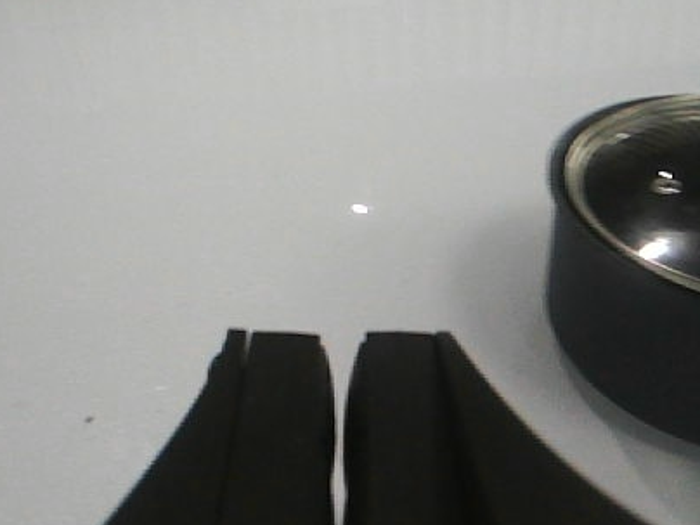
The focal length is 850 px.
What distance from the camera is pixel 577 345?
39.5 centimetres

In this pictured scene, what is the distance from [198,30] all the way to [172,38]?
0.090 ft

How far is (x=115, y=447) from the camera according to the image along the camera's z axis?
0.39 metres

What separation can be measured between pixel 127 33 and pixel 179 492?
711mm

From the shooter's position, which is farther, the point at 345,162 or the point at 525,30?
the point at 525,30

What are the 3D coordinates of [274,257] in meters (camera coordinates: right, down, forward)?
(-0.043, -0.003, 0.489)

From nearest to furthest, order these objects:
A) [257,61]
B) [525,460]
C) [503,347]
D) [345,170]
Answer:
[525,460] → [503,347] → [345,170] → [257,61]

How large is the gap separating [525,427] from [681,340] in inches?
10.65

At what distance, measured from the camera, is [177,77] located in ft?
2.20

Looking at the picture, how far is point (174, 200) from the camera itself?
53.7 centimetres

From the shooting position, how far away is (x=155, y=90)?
652 millimetres

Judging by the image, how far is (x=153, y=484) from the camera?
8.5 centimetres

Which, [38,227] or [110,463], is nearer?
[110,463]

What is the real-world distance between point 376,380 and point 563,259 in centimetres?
29.2

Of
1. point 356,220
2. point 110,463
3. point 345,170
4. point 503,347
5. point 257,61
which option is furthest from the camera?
point 257,61

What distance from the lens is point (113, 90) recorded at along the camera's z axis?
0.65 metres

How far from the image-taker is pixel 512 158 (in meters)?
0.56

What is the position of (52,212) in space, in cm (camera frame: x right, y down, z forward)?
(-18.6, -3.2, 53.0)

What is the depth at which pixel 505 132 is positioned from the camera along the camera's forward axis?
1.938 feet

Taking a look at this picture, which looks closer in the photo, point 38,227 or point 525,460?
point 525,460

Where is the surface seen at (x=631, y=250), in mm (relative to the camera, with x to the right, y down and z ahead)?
(110, -5, 334)

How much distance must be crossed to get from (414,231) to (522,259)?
0.07 m

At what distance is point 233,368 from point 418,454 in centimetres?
2.7
